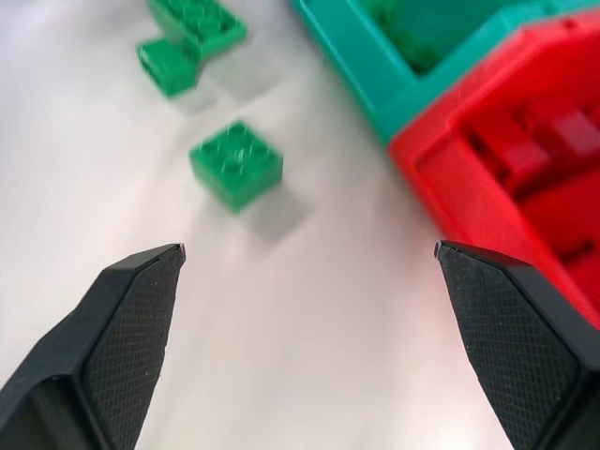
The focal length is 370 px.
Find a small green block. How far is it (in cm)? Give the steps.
Location: (234, 163)
Edge pixels: (217, 135), (259, 194)
Apparent span = √((259 − 217)² + (194 − 135)²) = 72 px
Physical span ≈ 3.5 cm
Distance = focal length × physical span ÷ apparent span = 370 × 3.5 ÷ 72 = 18.0 cm
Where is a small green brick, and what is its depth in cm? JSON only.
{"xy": [199, 25], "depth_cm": 20.4}
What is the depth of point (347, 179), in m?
0.20
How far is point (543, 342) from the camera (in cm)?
6.3
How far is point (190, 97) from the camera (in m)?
0.22
